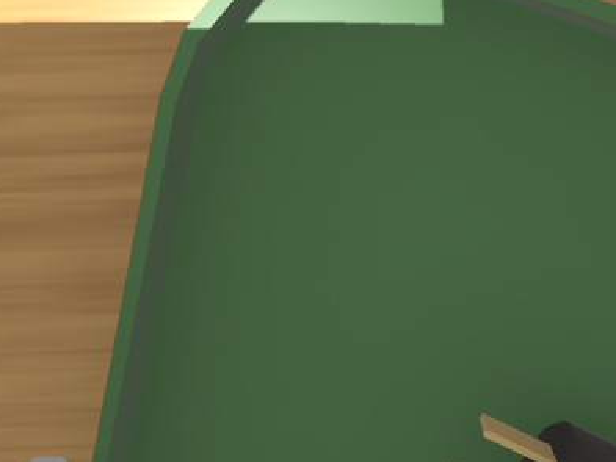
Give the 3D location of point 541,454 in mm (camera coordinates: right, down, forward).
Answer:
(43, 42, 121)

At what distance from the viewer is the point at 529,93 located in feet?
0.393

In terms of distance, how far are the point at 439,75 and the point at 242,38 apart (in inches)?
1.36

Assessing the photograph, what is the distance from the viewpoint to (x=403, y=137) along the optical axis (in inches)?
4.89

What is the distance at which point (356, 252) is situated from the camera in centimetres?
13.0

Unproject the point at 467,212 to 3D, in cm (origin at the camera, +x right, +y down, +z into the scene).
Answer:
(3.0, -0.4, 12.6)

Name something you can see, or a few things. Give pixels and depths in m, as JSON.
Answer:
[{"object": "tray", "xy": [530, 277], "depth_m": 0.128}]

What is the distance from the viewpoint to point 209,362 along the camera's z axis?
0.457ft

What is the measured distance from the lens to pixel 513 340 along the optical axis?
131mm

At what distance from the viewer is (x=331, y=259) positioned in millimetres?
131

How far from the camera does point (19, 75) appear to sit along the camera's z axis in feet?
0.435

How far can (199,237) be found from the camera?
133mm
